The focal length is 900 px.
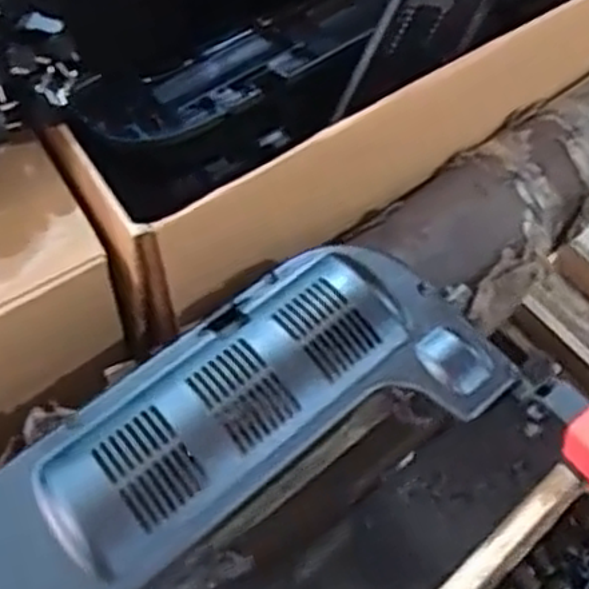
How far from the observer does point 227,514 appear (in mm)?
578

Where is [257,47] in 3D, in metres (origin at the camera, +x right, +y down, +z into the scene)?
(-0.033, -0.217, 0.767)

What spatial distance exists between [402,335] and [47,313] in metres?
0.247

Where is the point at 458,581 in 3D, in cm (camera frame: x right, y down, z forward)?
(10.2, 17.3, 60.0)

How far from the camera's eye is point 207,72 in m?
0.750

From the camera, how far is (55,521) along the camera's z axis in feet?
1.880

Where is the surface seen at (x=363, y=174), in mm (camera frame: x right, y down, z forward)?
(56, -98, 716)

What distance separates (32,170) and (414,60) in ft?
1.050

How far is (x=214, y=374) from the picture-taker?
1.989ft

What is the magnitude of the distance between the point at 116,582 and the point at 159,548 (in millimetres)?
29

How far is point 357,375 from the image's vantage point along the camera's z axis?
0.605m

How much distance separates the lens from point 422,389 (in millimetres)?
606

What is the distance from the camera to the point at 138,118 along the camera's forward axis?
2.310 ft

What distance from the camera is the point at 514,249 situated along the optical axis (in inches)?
28.58

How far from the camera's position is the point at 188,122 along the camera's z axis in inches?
27.24

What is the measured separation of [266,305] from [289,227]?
0.093 meters

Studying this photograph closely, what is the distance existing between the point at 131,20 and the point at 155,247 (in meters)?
0.235
